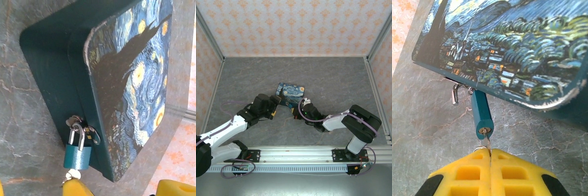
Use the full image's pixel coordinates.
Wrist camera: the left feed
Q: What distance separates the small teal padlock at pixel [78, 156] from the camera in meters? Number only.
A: 0.179
